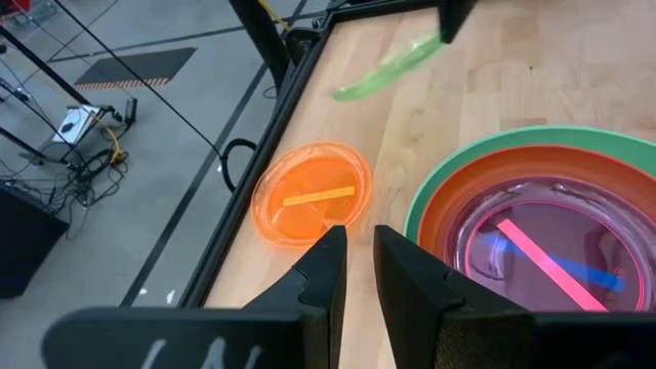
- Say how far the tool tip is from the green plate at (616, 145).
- approximately 31.9 centimetres
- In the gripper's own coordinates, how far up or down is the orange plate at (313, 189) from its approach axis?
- down: 9.2 centimetres
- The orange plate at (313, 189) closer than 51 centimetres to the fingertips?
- yes
